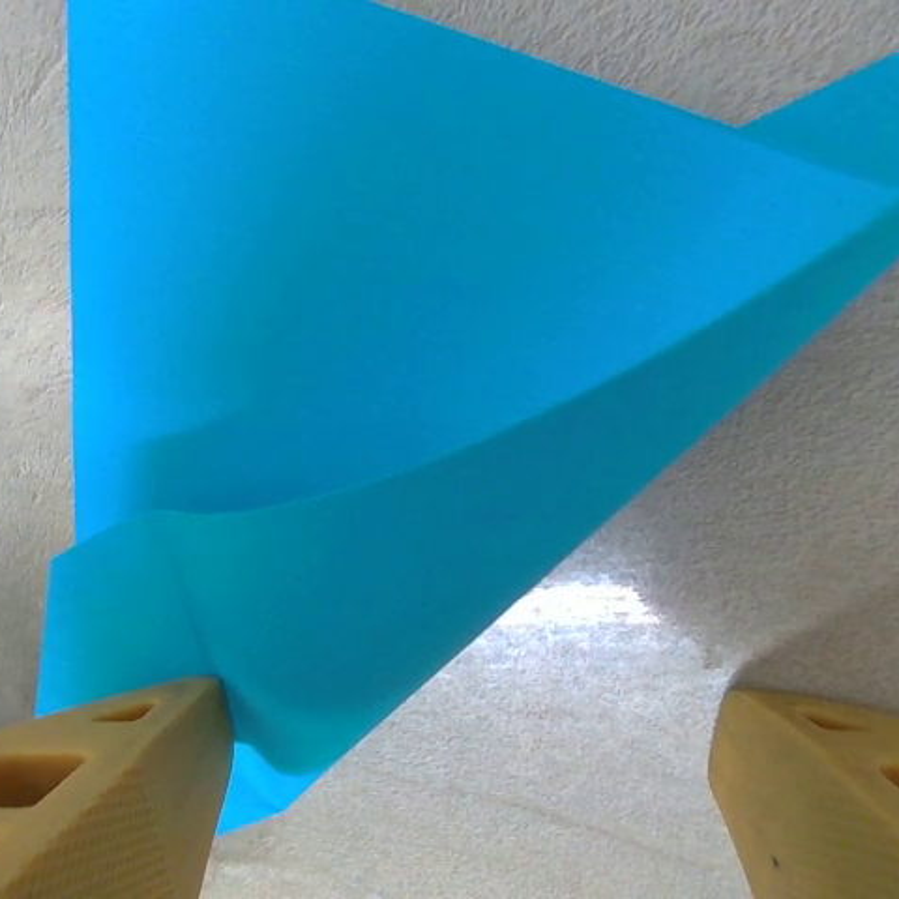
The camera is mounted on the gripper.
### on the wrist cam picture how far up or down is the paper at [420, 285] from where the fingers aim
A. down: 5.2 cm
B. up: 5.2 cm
B

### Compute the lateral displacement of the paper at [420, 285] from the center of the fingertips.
left: 0.7 cm

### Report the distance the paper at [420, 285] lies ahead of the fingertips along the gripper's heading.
1.1 cm

